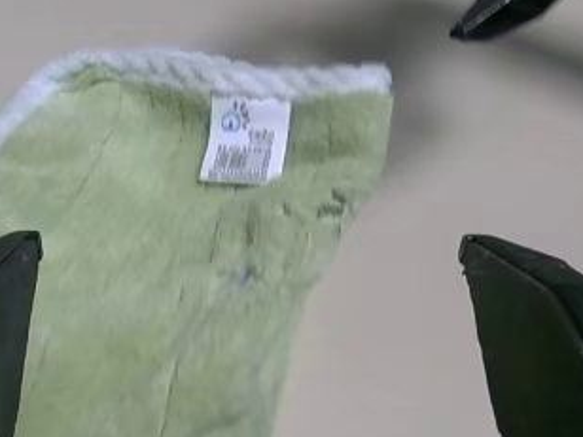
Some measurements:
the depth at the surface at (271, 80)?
244 mm.
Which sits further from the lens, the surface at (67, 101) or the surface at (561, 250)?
The surface at (561, 250).
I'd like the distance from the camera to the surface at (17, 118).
242 mm.
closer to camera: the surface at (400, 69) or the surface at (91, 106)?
The surface at (91, 106).
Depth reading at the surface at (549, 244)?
341 mm.
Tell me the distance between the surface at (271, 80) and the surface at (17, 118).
86 mm.
